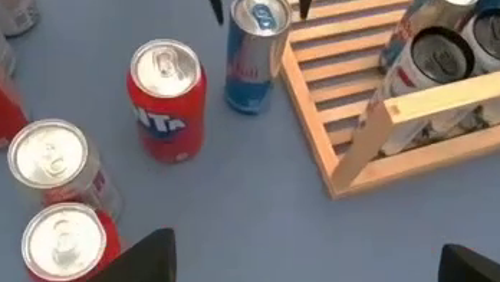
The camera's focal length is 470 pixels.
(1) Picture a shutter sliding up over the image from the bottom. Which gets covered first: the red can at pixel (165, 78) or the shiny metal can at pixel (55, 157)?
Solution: the shiny metal can
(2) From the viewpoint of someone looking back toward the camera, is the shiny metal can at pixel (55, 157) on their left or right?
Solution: right
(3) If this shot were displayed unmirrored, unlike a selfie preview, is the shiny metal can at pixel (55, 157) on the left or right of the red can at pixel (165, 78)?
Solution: left
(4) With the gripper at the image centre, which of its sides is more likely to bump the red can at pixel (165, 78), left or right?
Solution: left
